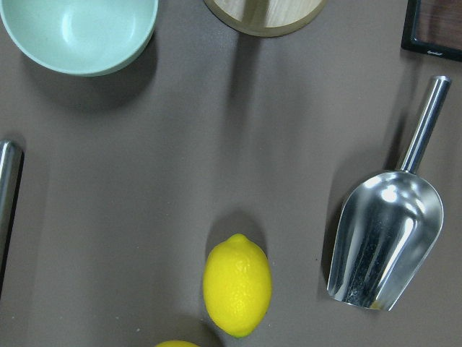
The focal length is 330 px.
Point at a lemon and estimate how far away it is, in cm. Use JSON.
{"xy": [236, 281], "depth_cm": 28.5}
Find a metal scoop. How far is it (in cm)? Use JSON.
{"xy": [390, 223], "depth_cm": 32.8}
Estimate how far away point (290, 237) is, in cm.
35.2
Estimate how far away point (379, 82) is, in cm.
36.2
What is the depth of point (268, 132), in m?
0.35
